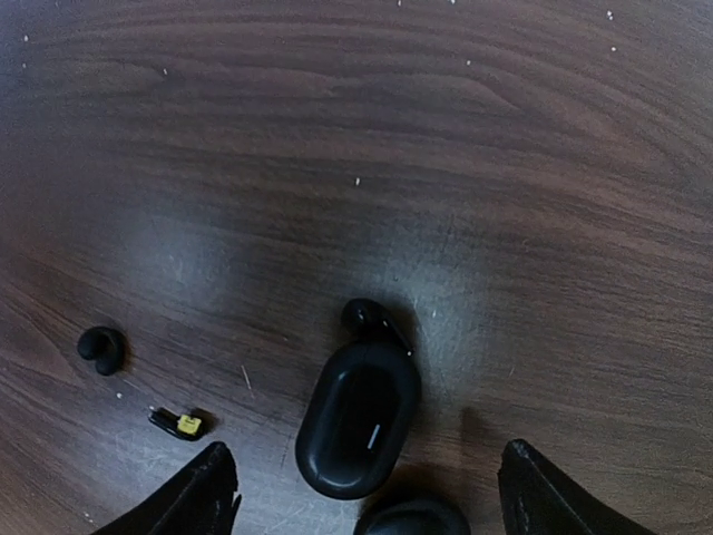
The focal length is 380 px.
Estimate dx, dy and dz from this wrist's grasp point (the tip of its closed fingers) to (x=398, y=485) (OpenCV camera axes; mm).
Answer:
(14, 40, 51)

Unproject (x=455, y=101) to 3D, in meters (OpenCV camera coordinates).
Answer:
(0.046, -0.081, 0.173)

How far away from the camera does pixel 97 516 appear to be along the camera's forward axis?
0.484 feet

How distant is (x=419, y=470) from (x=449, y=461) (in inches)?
0.53

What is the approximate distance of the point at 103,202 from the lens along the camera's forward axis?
0.592ft

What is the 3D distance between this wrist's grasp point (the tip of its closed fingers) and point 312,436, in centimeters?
4.4

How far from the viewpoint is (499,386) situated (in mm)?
148

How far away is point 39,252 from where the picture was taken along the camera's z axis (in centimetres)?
18.0

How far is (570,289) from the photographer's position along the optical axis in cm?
15.2

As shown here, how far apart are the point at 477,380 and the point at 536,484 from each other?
0.079 meters

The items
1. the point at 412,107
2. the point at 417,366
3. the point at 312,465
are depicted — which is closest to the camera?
the point at 312,465

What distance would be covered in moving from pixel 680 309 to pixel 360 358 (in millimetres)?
164

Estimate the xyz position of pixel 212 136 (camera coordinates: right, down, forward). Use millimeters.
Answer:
(-79, -68, 180)

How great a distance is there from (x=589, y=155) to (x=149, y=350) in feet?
0.789

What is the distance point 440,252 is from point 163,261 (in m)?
0.133

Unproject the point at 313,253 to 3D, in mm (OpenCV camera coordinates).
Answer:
(-21, -5, 164)

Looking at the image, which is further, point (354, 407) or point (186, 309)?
point (186, 309)

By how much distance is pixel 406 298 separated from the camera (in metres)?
0.158

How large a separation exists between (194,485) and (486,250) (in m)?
0.140

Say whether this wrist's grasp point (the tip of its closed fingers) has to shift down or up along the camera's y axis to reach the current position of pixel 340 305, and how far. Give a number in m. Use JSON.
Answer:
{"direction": "up", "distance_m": 0.037}

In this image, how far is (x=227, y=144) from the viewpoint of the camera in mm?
178

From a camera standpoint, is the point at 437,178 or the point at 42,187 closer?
the point at 437,178

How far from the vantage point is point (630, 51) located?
0.173 metres

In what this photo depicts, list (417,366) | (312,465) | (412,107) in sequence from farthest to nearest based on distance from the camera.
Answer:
(412,107) → (417,366) → (312,465)

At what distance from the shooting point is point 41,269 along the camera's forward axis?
178 mm

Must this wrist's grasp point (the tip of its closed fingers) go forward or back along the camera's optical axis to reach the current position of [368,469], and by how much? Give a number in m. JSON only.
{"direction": "forward", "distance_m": 0.033}

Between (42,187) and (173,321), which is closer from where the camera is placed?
(173,321)
